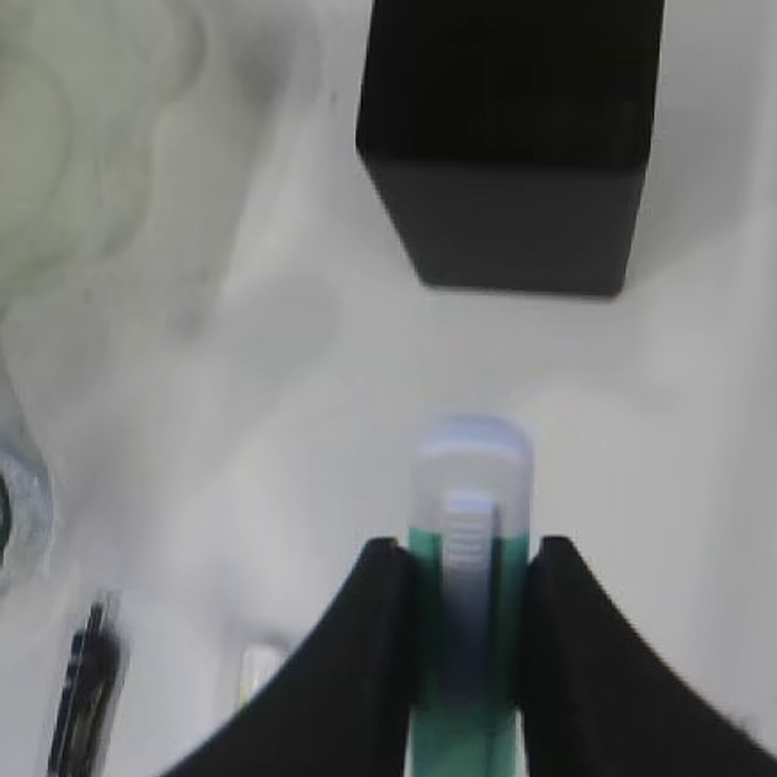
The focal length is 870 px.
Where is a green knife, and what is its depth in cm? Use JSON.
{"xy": [473, 477], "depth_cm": 10.5}
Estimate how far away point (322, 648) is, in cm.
8.7
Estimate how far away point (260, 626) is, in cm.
30.4
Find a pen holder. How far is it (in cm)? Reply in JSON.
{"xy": [512, 150], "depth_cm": 21.8}
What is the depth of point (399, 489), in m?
0.309
